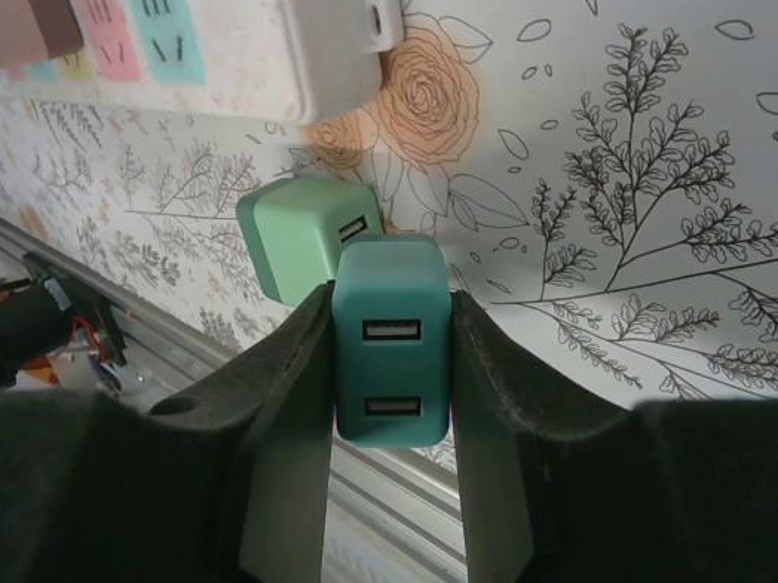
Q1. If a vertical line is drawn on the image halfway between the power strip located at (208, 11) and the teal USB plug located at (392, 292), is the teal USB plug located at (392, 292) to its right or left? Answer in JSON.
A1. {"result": "right"}

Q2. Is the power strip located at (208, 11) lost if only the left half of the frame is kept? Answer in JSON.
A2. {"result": "no"}

